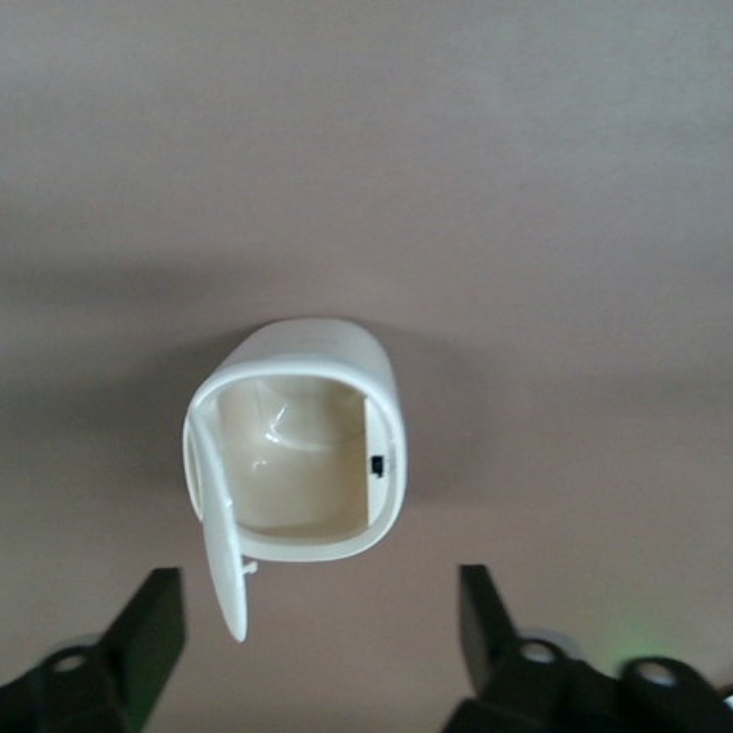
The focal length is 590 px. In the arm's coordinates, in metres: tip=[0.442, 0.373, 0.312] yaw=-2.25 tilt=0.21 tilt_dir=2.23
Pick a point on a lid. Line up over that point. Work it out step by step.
Lid: pixel (228, 568)
Going straight down, the gripper lands at: (370, 303)
Offset right in the image ≈ -0.081 m
Offset up in the image ≈ -0.123 m
Image right, in the arm's axes = (cos(yaw), sin(yaw)) = (cos(-2.25), sin(-2.25)) = (-0.628, -0.778)
Image up, in the arm's axes = (-sin(yaw), cos(yaw)) = (0.778, -0.628)
Move = offset right × image right + offset up × image up = -0.081 × (-0.628, -0.778) + (-0.123) × (0.778, -0.628) = (-0.045, 0.140) m
New position = tip + move = (0.442, 0.373) + (-0.045, 0.140) = (0.397, 0.513) m
Distance to move = √((-0.045)² + 0.140²) = 0.147 m
Already lined up (within 0.02 m)? 0.147 ≥ 0.02, so no
